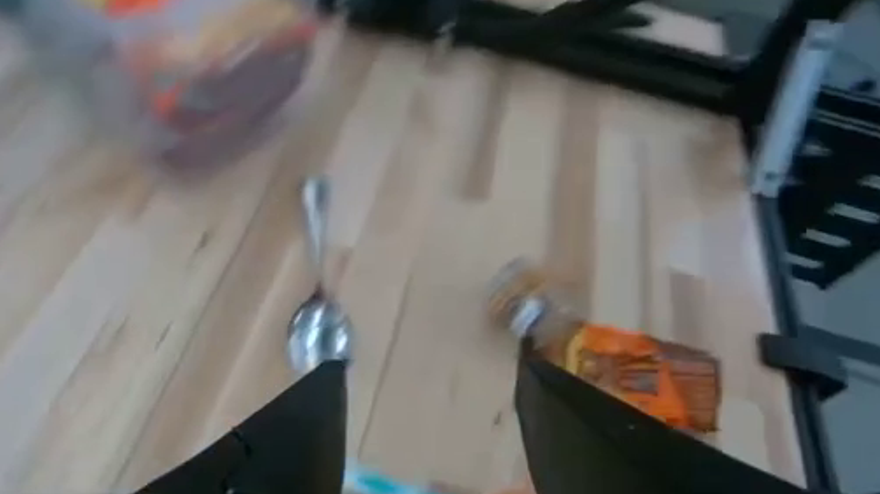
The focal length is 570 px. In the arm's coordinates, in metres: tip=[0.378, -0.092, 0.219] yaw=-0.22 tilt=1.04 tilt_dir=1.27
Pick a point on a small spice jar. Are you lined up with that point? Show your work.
Small spice jar: at (521, 310)
Going straight down, the gripper lands: below the image
Gap right in the image ≈ 0.099 m
Gap up in the image ≈ 0.166 m
Image right, in the arm's axes = (cos(yaw), sin(yaw)) = (cos(-0.22), sin(-0.22)) = (0.976, -0.218)
Image up, in the arm's axes = (-sin(yaw), cos(yaw)) = (0.218, 0.976)
Move = gap right × image right + gap up × image up = 0.099 × (0.976, -0.218) + 0.166 × (0.218, 0.976) = (0.133, 0.140) m
New position = tip + move = (0.378, -0.092) + (0.133, 0.140) = (0.511, 0.048) m
Length of the move = √(0.133² + 0.140²) = 0.193 m
Lined up (within 0.02 m)? 0.193 ≥ 0.02, so no
